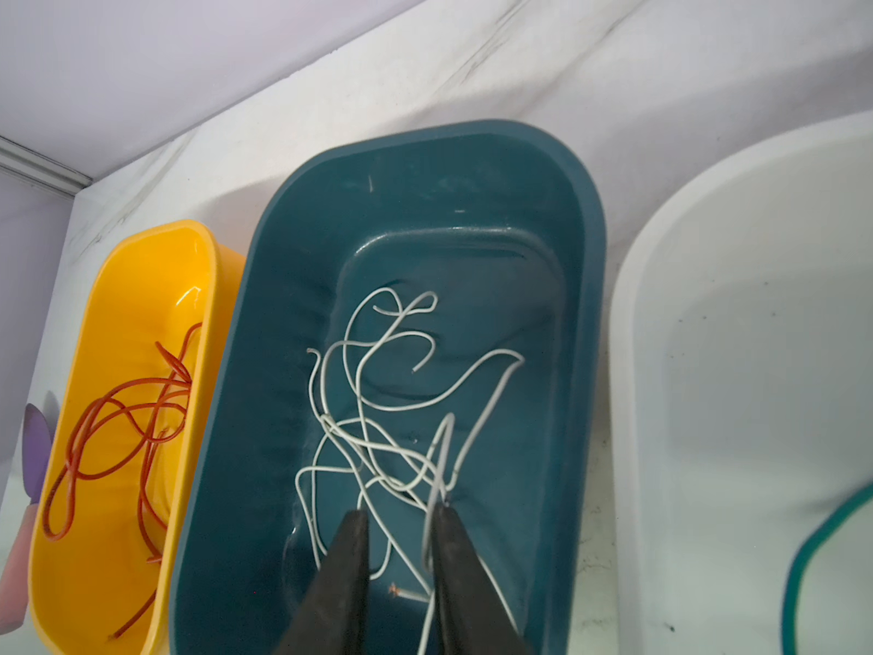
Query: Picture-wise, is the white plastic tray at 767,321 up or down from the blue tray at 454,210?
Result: down
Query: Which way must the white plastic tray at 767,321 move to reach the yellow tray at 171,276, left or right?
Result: left
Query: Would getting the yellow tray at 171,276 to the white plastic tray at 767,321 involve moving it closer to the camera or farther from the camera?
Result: closer
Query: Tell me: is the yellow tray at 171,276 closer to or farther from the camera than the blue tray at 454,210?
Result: farther
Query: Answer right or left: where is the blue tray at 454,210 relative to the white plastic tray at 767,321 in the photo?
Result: left
